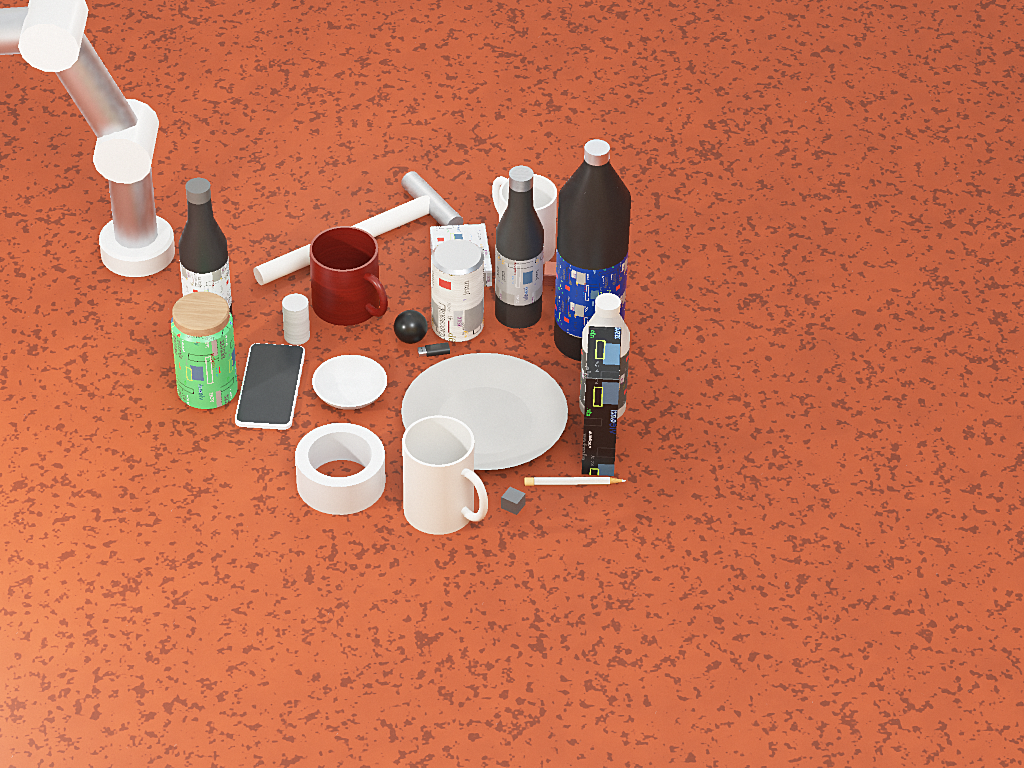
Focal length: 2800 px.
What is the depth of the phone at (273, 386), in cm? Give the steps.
Actual span ≈ 6.9 cm
Endpoints: (243, 381), (297, 391)
Span in the image = √((297 - 243)² + (391 - 381)²) = 55 px
Distance = focal length · actual span / span in the image = 2800 · 6.9 / 55 = 351.3 cm
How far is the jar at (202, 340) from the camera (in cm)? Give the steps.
Actual span ≈ 14.7 cm
Endpoints: (199, 292), (208, 408)
Span in the image = √((208 - 199)² + (408 - 292)²) = 116 px
Distance = focal length · actual span / span in the image = 2800 · 14.7 / 116 = 354.8 cm
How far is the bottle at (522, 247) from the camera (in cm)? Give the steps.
Actual span ≈ 5.8 cm
Endpoints: (496, 246), (543, 248)
Span in the image = √((543 - 496)² + (248 - 246)²) = 47 px
Distance = focal length · actual span / span in the image = 2800 · 5.8 / 47 = 345.5 cm
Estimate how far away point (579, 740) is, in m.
3.08
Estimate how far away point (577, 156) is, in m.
3.80
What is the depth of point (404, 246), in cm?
366.3
